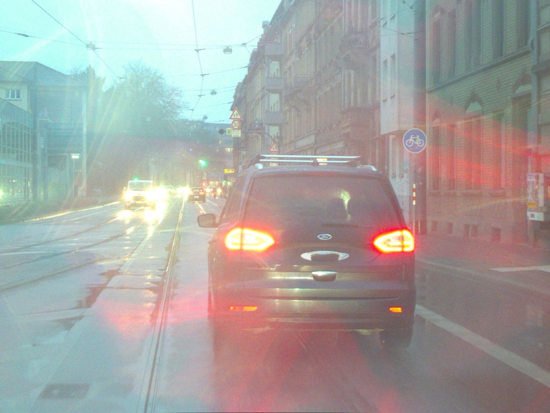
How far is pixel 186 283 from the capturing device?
31.6 feet

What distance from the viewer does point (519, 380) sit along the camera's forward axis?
9.52 metres

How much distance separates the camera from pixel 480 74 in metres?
32.3

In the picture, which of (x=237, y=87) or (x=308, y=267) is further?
(x=237, y=87)

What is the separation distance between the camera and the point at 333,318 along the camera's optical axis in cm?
958

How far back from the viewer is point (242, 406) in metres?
9.46

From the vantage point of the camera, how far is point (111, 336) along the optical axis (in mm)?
9620

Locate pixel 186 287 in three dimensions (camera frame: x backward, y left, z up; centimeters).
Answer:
(-961, 72, -65)

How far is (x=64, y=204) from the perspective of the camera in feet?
209

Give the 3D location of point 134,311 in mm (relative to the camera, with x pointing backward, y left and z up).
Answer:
(-9543, 1138, -850)

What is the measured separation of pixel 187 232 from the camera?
9635 mm

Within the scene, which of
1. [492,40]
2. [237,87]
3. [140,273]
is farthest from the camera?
[237,87]

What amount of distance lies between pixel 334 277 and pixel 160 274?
4.67 feet

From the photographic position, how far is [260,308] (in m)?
9.62

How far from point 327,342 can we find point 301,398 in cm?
50

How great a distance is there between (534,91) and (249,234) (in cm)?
1936

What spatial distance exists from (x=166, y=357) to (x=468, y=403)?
2.45 metres

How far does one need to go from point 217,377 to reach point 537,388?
2548 millimetres

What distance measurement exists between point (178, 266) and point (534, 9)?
20241mm

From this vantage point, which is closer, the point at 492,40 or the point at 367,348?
the point at 367,348

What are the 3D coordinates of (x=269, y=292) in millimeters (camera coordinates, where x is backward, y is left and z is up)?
(-9665, 47, -696)

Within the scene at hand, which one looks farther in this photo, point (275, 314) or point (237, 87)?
point (237, 87)

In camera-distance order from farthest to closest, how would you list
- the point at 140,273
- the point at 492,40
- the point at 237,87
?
1. the point at 237,87
2. the point at 492,40
3. the point at 140,273
